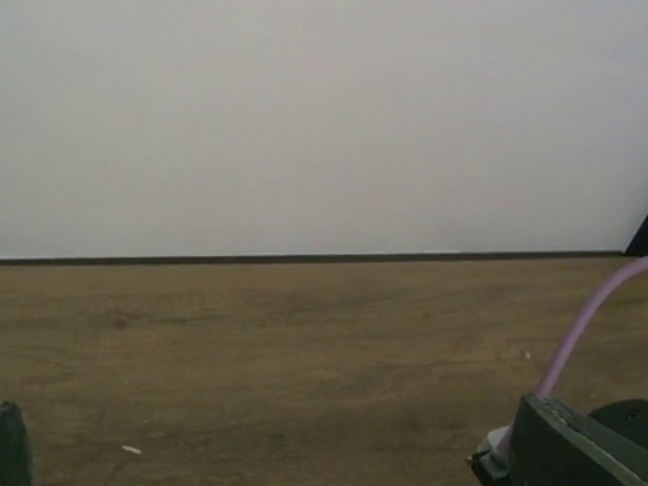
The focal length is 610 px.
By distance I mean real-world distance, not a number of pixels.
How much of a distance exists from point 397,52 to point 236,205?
246 millimetres

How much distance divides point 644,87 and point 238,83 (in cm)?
51.7

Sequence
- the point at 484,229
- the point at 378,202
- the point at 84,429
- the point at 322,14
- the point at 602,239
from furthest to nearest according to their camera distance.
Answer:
the point at 602,239, the point at 484,229, the point at 378,202, the point at 322,14, the point at 84,429

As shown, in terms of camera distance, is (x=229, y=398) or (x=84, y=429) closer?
(x=84, y=429)

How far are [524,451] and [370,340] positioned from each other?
1.828ft

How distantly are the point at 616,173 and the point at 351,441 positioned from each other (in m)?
0.564

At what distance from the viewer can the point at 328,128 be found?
0.678m

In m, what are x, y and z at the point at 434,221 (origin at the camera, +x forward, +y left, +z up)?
(0.812, -0.142, 0.029)

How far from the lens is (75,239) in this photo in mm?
660

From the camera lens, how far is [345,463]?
1.697 ft

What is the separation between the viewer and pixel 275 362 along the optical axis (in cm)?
59.2

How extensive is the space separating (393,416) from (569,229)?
18.70 inches

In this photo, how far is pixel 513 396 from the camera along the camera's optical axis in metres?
0.630

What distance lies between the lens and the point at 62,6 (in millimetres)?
515

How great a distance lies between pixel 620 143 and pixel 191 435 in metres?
0.666

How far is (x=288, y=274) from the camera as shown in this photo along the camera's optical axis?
711 millimetres

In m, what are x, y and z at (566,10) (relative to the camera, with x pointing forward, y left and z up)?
(0.682, -0.266, 0.257)

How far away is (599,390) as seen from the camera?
0.664 meters

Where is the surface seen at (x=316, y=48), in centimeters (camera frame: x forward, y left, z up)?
(61.6, 0.8, 19.9)

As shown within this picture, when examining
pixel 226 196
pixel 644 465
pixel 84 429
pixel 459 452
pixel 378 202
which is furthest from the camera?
pixel 378 202

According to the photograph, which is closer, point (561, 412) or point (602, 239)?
point (561, 412)

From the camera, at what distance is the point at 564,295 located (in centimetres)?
79.9
